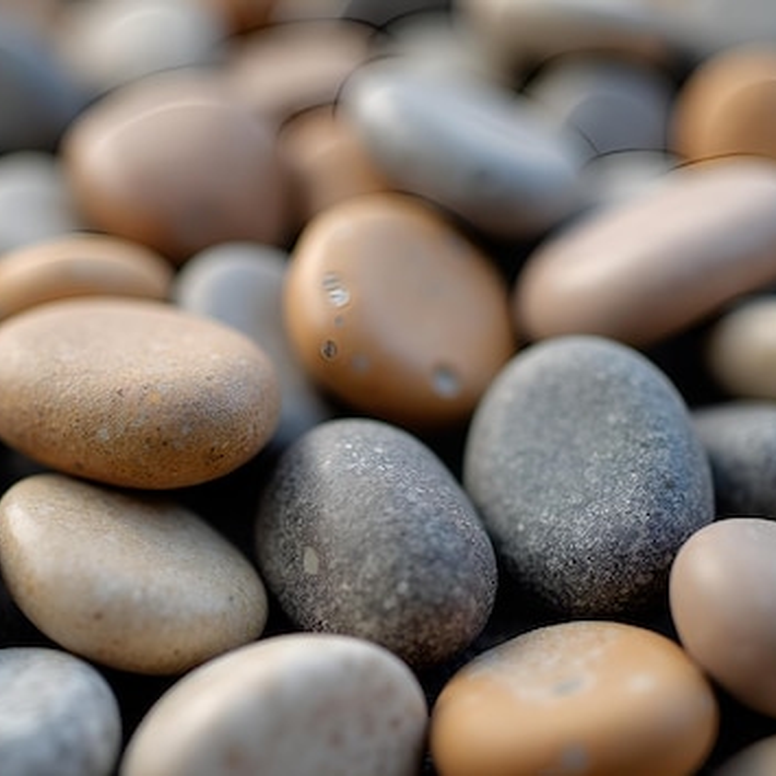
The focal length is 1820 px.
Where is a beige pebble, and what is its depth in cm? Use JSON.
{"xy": [125, 392], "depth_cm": 23.5}
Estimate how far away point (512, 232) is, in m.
0.290
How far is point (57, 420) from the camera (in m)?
0.237
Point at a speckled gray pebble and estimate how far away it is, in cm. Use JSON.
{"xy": [586, 475], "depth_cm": 24.4}
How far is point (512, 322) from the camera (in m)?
0.284
